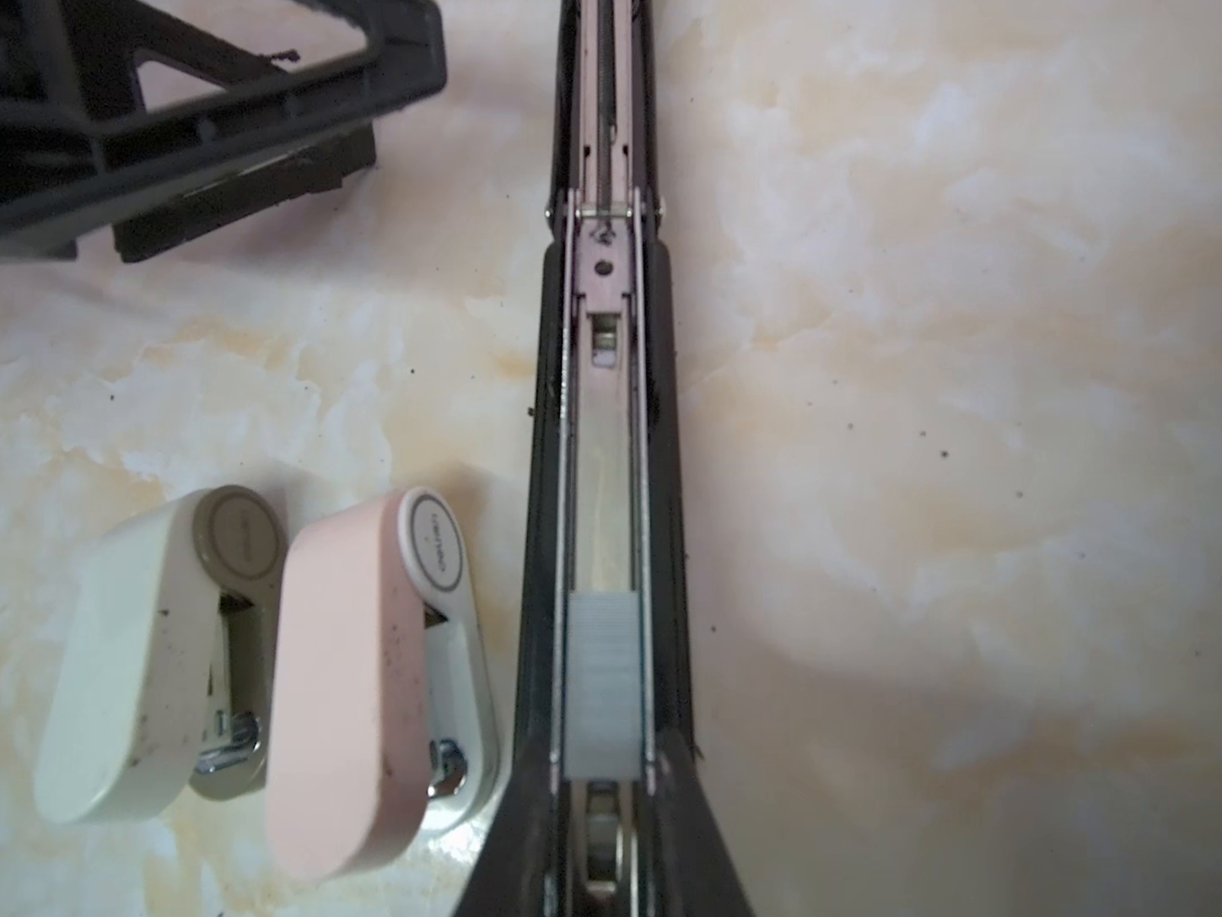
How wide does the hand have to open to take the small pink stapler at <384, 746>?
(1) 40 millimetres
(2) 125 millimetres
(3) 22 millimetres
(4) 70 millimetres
1
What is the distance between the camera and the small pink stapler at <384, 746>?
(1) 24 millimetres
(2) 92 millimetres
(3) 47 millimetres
2
